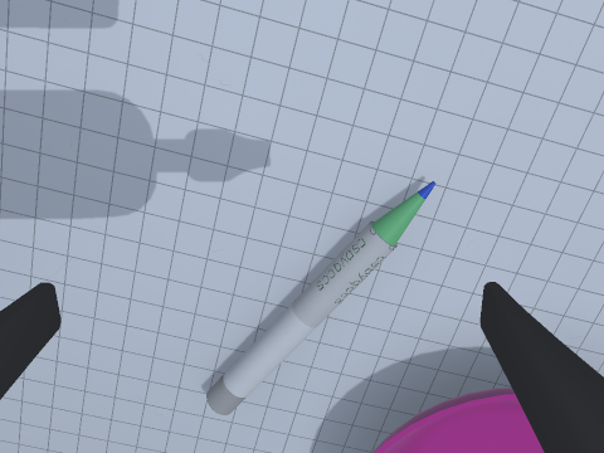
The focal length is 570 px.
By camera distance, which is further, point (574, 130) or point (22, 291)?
point (22, 291)

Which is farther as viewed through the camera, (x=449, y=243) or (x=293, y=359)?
(x=293, y=359)

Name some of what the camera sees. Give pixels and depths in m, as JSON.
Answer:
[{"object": "marker", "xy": [315, 303], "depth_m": 0.243}]

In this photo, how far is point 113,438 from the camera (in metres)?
0.299

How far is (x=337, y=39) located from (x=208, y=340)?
0.487 ft

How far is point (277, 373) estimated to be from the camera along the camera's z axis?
0.278 m

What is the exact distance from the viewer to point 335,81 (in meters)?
0.219

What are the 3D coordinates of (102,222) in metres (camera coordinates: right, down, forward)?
(-0.085, -0.002, 0.247)

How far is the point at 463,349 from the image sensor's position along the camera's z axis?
0.882 ft

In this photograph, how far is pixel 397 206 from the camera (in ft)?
0.759

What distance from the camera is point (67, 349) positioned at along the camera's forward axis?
10.85 inches

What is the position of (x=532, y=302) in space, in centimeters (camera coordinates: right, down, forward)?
(10.5, 3.5, 25.7)

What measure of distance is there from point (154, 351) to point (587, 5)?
0.234 m

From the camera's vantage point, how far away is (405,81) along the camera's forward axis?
0.218 m

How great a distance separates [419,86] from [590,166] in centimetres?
7.9

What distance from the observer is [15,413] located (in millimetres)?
293

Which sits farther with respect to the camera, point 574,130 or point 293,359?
point 293,359

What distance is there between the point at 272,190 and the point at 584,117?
5.02 inches
